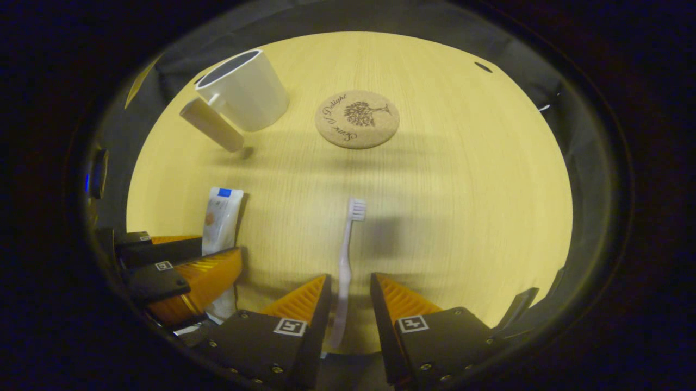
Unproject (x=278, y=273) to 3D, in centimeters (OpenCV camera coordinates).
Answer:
(-5.9, 7.0, 12.7)

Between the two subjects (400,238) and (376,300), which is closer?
(376,300)

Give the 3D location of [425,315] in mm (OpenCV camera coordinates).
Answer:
(39, 66, 63)

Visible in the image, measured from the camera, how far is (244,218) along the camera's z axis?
0.137 meters

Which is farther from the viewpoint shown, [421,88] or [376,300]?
[421,88]

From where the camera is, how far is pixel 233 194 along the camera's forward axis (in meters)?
0.128

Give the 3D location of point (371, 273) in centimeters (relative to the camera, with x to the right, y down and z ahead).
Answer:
(1.8, 6.5, 12.5)

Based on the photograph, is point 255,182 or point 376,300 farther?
point 255,182

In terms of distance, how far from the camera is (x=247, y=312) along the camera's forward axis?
6.3cm

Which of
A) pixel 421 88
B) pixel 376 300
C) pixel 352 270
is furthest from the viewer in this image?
pixel 421 88

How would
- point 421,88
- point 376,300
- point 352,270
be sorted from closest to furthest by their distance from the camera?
point 376,300
point 352,270
point 421,88

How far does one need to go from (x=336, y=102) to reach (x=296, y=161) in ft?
0.267

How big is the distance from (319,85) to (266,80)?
0.264 feet

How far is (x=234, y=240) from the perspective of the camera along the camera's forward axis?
13.0 cm

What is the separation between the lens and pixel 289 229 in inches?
5.26

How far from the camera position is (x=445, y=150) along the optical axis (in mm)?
141

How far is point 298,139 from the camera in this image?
14.9 centimetres

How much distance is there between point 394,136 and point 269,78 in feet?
0.430

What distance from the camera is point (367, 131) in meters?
0.144

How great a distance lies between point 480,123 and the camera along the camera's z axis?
0.147 meters

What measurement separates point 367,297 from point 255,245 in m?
0.106

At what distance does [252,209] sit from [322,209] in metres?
0.064

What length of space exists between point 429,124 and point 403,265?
6.02 inches
